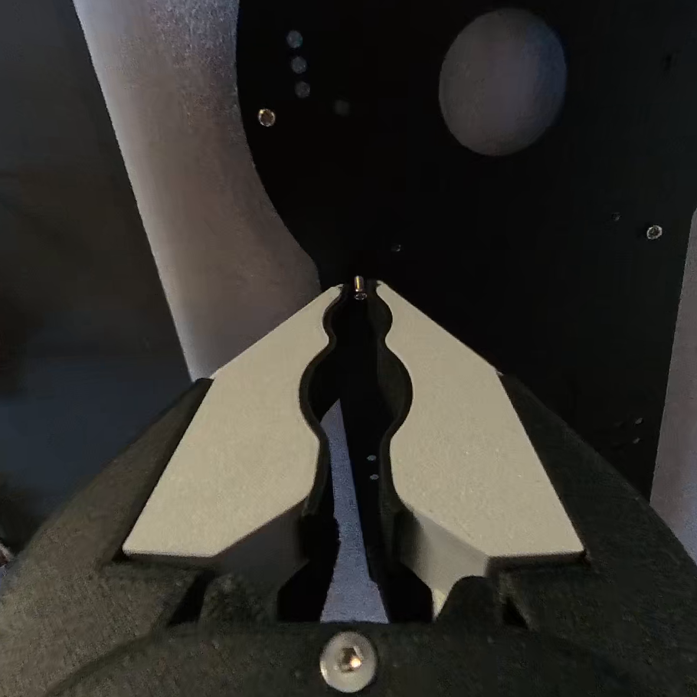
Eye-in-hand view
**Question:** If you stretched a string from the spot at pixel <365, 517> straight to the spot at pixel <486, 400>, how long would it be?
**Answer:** ~14.1 centimeters.

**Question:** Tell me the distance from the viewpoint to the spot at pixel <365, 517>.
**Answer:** ~21.3 centimeters.

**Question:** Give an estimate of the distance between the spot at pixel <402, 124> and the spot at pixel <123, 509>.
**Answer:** ~12.9 centimeters.

